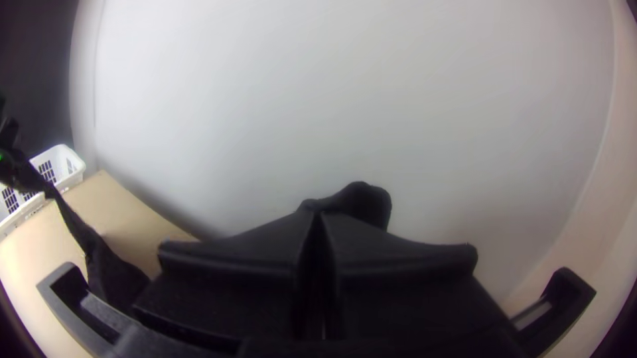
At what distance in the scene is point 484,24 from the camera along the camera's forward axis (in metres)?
0.301

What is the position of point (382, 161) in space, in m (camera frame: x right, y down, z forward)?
(0.123, 0.018, 0.432)

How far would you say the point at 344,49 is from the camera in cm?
37.9

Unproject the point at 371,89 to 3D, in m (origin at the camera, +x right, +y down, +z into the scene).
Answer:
(0.095, -0.114, 0.392)

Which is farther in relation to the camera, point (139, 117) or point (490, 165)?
point (139, 117)

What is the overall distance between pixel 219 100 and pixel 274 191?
9.46 inches

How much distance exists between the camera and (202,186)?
1.823 ft

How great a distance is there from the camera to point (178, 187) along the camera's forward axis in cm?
58.5

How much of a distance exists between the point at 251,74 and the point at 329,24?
0.183m

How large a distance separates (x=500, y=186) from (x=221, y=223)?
72.9 cm

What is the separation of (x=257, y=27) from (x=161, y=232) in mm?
523

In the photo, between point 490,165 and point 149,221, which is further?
point 149,221

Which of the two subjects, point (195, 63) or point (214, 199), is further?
point (214, 199)

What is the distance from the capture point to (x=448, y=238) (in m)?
0.463

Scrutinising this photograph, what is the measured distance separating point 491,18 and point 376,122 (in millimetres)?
334

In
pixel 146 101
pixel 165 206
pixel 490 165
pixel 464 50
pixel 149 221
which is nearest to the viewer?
pixel 464 50

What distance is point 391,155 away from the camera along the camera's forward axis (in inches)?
16.72

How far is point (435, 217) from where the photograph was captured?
451 mm

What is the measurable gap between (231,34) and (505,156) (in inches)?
25.40

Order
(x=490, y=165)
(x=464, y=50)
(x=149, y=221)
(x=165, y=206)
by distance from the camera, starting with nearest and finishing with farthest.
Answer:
(x=464, y=50) < (x=490, y=165) < (x=149, y=221) < (x=165, y=206)

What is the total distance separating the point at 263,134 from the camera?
1.527 feet

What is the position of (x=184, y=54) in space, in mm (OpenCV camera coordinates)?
(-330, -241, 450)

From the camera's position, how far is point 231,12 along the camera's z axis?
0.394m
